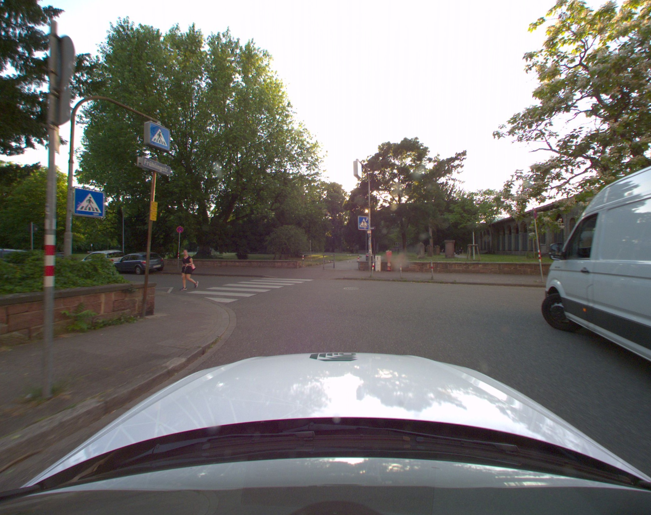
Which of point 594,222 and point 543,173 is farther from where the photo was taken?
point 543,173

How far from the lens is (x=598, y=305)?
3933mm

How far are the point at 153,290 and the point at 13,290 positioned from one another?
86.3 inches

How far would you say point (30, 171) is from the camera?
1384cm

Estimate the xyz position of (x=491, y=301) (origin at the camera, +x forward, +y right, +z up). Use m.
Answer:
(7.71, 4.54, -1.17)

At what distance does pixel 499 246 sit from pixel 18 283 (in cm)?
5926

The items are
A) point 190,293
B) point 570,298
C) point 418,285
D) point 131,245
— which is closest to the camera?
point 570,298

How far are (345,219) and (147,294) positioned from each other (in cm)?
6678

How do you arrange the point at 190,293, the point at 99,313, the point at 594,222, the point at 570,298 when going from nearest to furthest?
1. the point at 594,222
2. the point at 570,298
3. the point at 99,313
4. the point at 190,293

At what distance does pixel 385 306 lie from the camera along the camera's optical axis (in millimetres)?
7065

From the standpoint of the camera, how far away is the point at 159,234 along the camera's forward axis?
29.7m

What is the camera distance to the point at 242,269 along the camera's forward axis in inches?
762

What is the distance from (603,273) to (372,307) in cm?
427

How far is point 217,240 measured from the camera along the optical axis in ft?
74.1

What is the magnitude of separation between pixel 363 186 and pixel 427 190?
7.44 m

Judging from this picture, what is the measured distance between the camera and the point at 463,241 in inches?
2007

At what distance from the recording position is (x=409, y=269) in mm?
16869

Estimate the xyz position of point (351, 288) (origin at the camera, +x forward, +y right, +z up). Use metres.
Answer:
(10.37, 0.97, -1.11)

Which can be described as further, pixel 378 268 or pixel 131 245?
pixel 131 245

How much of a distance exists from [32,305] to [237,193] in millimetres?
20824

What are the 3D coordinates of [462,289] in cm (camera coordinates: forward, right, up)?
(983, 476, -108)

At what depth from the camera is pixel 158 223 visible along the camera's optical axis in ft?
91.4

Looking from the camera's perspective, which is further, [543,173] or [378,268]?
[378,268]
